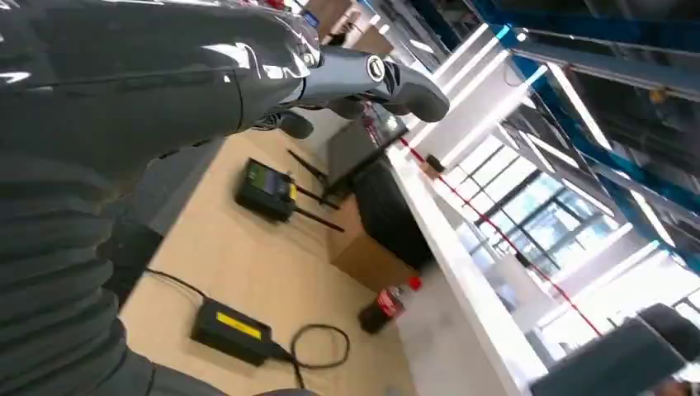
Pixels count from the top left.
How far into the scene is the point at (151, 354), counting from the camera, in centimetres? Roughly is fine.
38

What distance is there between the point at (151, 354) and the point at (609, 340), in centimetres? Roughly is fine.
51

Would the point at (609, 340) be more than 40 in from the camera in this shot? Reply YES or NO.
NO

